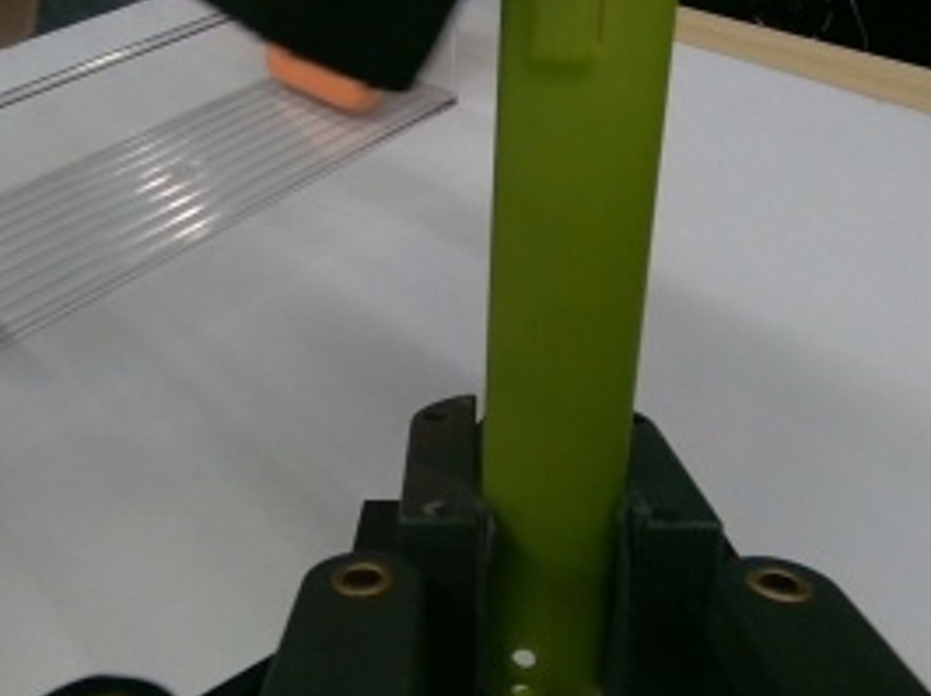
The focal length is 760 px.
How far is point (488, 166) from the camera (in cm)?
31.8
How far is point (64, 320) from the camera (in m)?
0.264
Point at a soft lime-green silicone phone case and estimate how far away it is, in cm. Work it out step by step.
Position in the image: (568, 334)
Endpoints: (489, 395), (632, 402)
Apparent size = sqrt((632 - 489)^2 + (402 - 395)^2) = 143 px
Physical size ≈ 1.4 cm
Depth = focal length * physical size / apparent size = 760 * 1.4 / 143 = 7.4 cm
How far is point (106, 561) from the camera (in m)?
0.195
